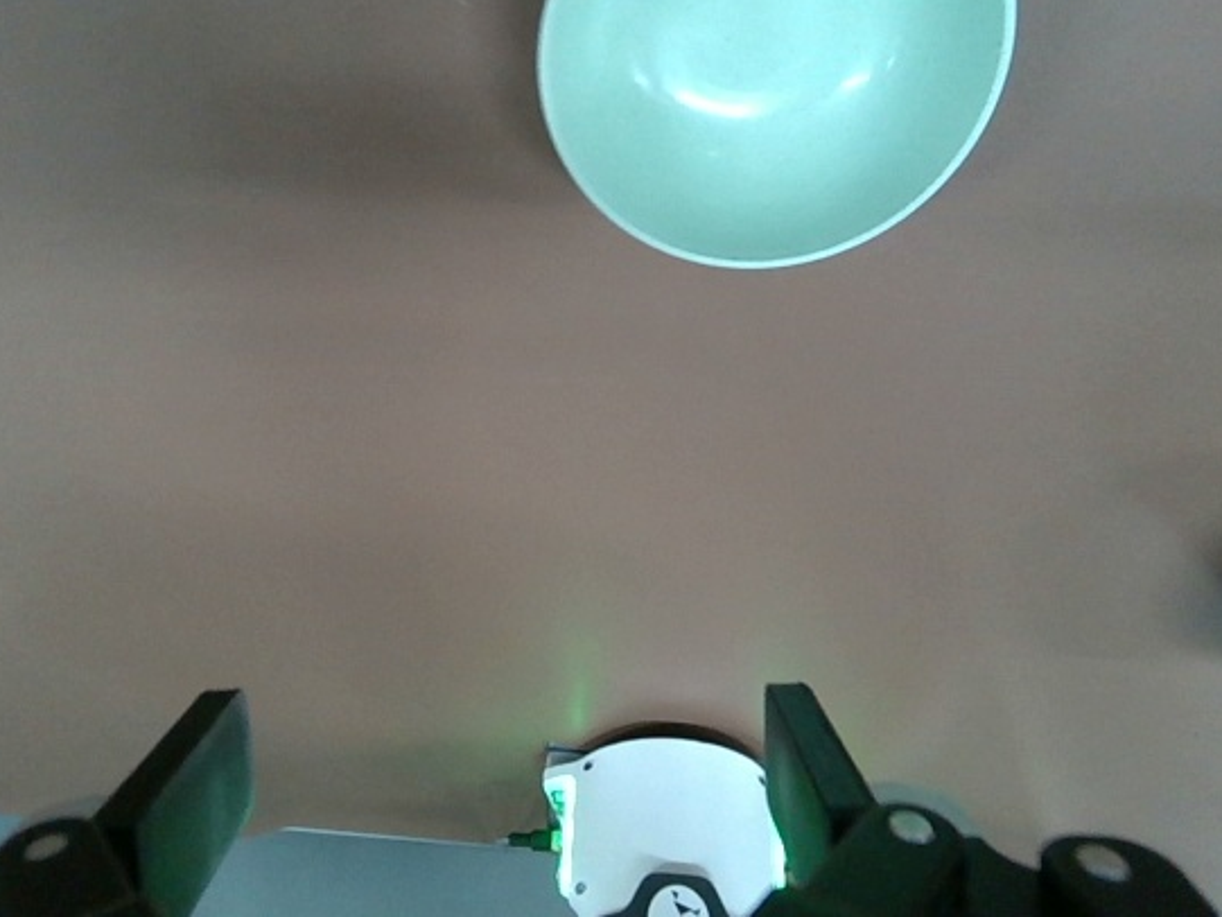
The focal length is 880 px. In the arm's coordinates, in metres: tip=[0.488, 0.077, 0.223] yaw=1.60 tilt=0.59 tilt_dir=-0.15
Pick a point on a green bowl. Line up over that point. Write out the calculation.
Green bowl: at (778, 48)
Going straight down, the gripper lands at: (596, 164)
Error right in the picture ≈ 0.060 m
Error up in the picture ≈ 0.048 m
Picture right, in the arm's axes = (cos(yaw), sin(yaw)) = (cos(1.60), sin(1.60)) = (-0.029, 1.000)
Picture up, in the arm's axes = (-sin(yaw), cos(yaw)) = (-1.000, -0.029)
Move = error right * picture right + error up * picture up = 0.060 * (-0.029, 1.000) + 0.048 * (-1.000, -0.029) = (-0.050, 0.059) m
Target = tip + move = (0.488, 0.077) + (-0.050, 0.059) = (0.438, 0.136) m
Distance to move = sqrt((-0.050)^2 + 0.059^2) = 0.077 m
Lined up already (within 0.02 m)? 0.077 >= 0.02, so no
